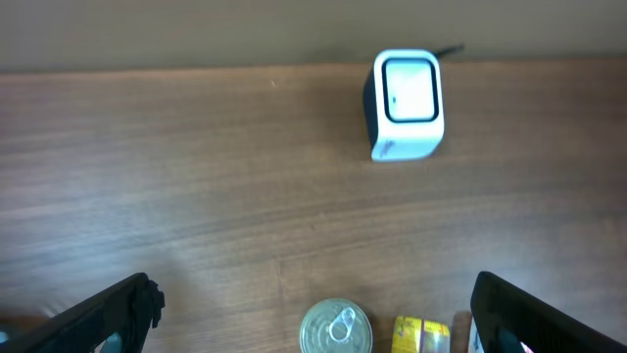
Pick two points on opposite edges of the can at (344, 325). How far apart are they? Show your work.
True span ≈ 7.2 cm
Edge pixels: (301, 325), (369, 325)
Span in the image = 369 - 301 = 68 px
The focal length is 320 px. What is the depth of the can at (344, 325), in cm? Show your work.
Depth = focal length · true span / span in the image = 320 · 7.2 / 68 = 33.9 cm
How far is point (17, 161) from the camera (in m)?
0.38
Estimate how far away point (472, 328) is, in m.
0.38
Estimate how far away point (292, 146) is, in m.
0.43
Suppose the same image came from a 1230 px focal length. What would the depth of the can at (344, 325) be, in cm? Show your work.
Depth = focal length · true span / span in the image = 1230 · 7.2 / 68 = 130.2 cm
